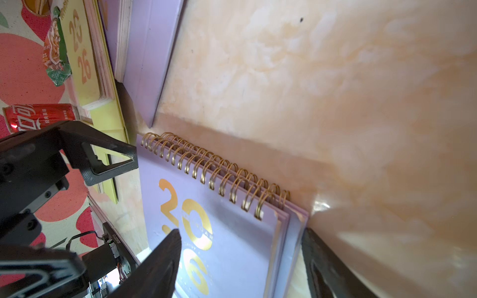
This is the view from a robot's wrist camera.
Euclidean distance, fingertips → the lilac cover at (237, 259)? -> About 1.4 centimeters.
